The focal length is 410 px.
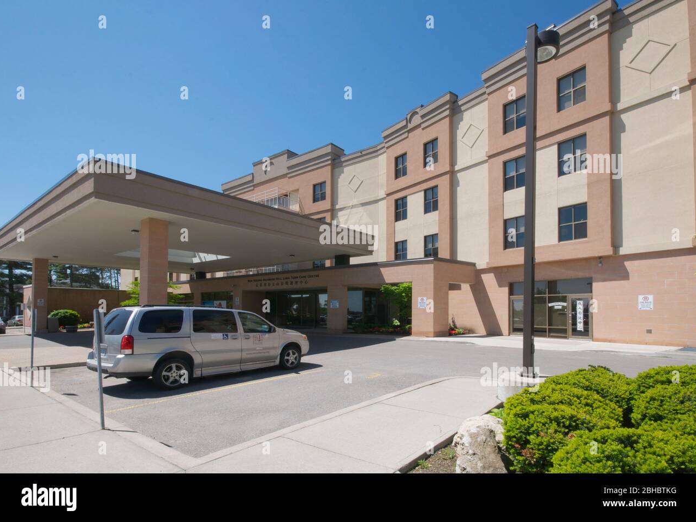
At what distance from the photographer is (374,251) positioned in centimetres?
3198

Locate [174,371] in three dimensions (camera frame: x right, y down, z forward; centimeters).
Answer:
(-367, 234, 868)

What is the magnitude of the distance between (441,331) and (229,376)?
48.9 feet

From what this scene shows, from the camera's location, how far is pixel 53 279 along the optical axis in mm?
68362

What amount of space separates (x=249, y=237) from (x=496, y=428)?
16.0 meters

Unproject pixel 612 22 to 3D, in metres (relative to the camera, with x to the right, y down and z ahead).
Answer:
(13.01, -11.71, 20.11)

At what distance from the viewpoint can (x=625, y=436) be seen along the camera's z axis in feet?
12.0

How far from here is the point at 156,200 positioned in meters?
13.7

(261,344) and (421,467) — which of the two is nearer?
(421,467)

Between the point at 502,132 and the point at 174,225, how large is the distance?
63.0ft

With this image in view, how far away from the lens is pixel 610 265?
64.8 ft

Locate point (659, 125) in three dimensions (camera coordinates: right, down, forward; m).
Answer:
(14.02, -6.09, 18.44)

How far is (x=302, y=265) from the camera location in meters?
34.9

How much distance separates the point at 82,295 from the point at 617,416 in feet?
130

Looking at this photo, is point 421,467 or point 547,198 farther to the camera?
point 547,198

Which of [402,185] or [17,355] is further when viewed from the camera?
[402,185]

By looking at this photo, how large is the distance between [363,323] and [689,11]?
22165mm

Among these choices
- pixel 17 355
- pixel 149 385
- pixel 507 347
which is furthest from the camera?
pixel 507 347

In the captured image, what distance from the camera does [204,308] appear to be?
9.39 metres

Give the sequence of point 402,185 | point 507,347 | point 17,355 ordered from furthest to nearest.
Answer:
point 402,185, point 507,347, point 17,355

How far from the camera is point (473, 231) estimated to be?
2615 centimetres

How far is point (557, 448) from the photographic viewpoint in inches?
151

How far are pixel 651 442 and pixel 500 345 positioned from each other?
15438 mm
